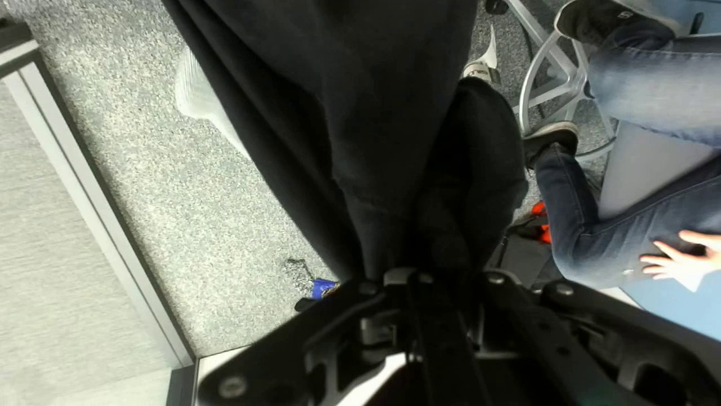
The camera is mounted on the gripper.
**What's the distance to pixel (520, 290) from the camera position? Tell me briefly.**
That's 4.8 inches.

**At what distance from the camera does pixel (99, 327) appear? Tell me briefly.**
I'd estimate 62.3 inches.

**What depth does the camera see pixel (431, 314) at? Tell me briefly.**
Roughly 4.0 inches from the viewpoint.

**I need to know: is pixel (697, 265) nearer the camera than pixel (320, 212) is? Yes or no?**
No

